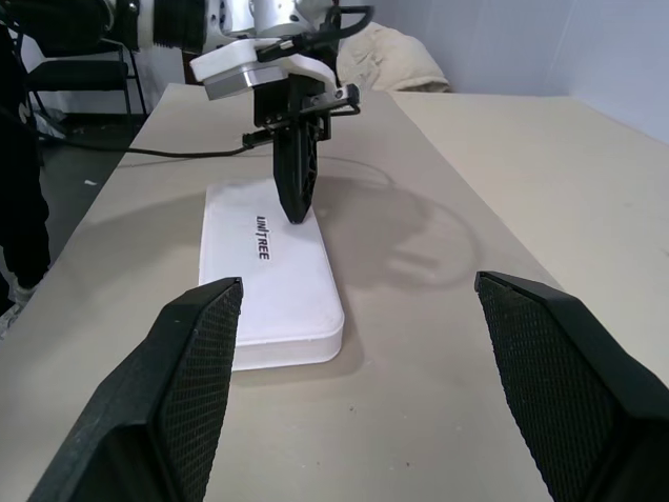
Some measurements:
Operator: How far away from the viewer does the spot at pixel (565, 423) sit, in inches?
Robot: 2.7 in
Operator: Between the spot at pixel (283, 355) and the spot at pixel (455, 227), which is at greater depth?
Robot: the spot at pixel (455, 227)
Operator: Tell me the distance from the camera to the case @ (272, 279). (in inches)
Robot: 10.7 in
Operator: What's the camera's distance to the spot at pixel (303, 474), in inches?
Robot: 7.9 in
